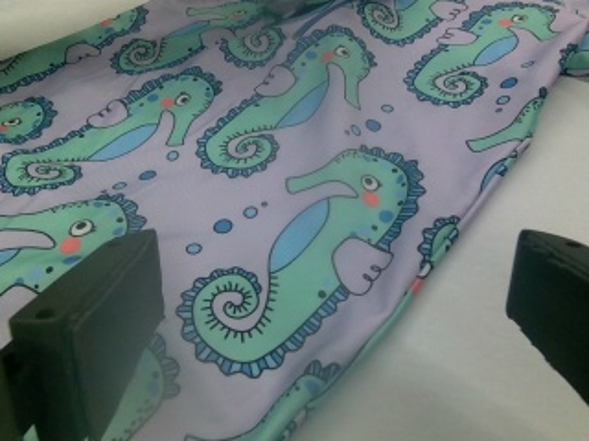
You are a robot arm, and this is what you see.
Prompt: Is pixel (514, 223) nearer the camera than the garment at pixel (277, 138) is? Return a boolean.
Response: True

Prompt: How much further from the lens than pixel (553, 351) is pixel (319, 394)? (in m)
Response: The gap is 0.037 metres.

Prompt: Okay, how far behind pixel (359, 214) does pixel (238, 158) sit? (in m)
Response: Roughly 0.028 metres.

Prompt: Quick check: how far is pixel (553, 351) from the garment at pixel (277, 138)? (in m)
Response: Estimated: 0.150 metres.

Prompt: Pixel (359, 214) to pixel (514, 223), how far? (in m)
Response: Approximately 0.063 metres.

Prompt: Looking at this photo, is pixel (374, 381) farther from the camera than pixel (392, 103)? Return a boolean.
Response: False

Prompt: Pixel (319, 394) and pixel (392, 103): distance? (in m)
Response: Best guess: 0.154 metres.

